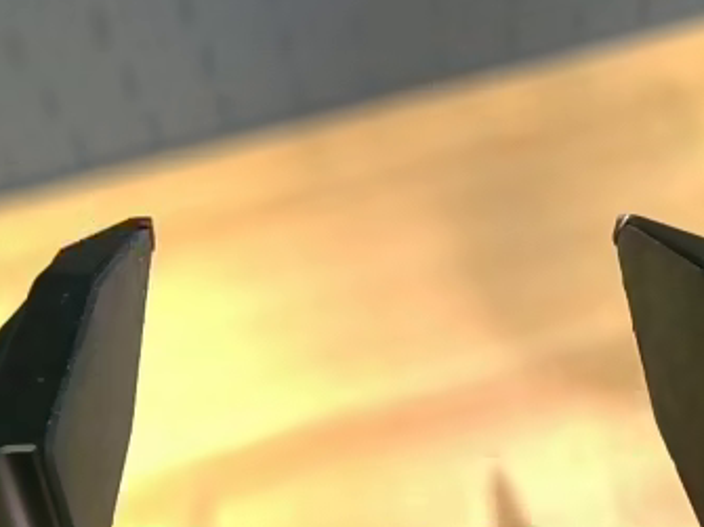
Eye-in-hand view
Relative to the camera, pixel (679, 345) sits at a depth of 109 millimetres.
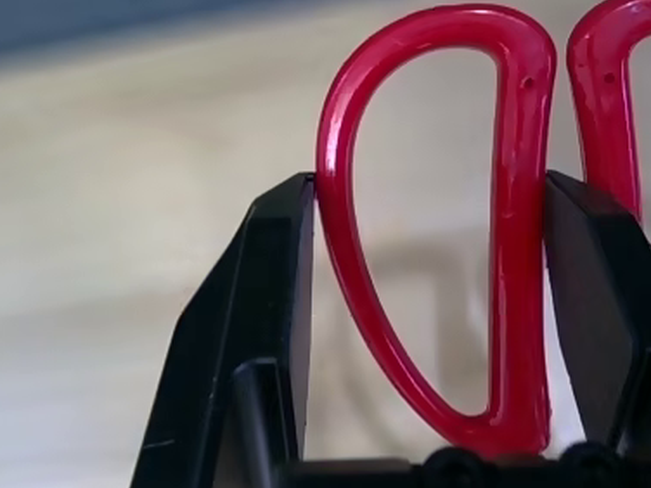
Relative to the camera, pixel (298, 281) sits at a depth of 98 millimetres.
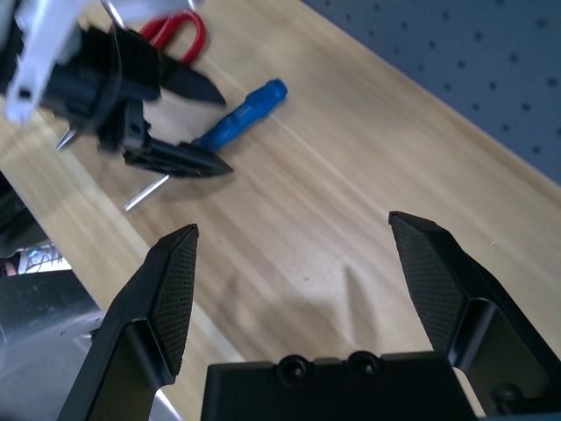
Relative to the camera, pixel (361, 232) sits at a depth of 246 millimetres.
